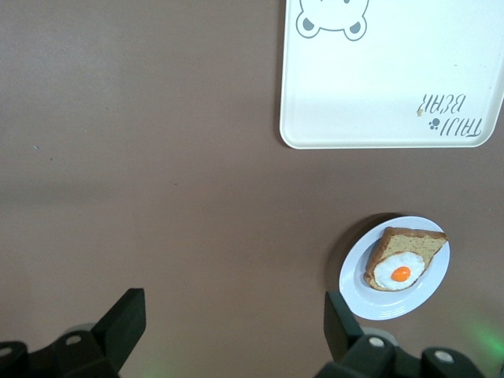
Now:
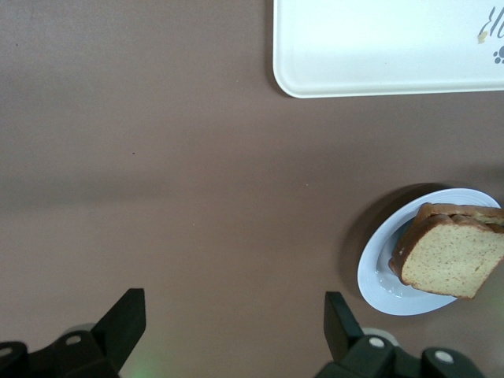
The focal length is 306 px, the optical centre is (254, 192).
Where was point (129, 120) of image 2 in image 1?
[175, 160]
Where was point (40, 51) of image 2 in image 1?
[120, 111]
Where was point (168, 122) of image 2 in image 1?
[203, 162]
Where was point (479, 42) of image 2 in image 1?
[418, 115]
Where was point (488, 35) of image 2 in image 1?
[424, 111]
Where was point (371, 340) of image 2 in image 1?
on the gripper
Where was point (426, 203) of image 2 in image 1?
[388, 227]
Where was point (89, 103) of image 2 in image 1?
[148, 147]
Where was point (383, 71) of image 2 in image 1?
[355, 131]
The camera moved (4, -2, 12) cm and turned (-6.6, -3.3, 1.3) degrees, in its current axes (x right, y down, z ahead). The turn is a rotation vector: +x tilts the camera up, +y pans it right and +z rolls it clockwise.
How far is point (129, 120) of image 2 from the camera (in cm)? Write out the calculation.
Match in image 1: (175, 160)
Lens distortion: small
Corrected for the turn = (175, 160) rotated by (6.6, 3.3, -1.3) degrees = (191, 126)
Parallax in x = 191 - 129 = 62 px
Pixels from centre = 191 - 254 = -63 px
Depth = (focal length × move right - pixels from centre × move ahead) / parallax = (306 × 4 - (-63) × 12) / 62 = (1224 - (-756)) / 62 = 1980 / 62 = 31.9 cm
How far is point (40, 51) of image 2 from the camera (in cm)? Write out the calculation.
Match in image 1: (120, 111)
Lens distortion: small
Corrected for the turn = (120, 111) rotated by (6.6, 3.3, -1.3) degrees = (134, 77)
Parallax in x = 134 - 40 = 94 px
Pixels from centre = 134 - 254 = -120 px
Depth = (focal length × move right - pixels from centre × move ahead) / parallax = (306 × 4 - (-120) × 12) / 94 = (1224 - (-1440)) / 94 = 2664 / 94 = 28.3 cm
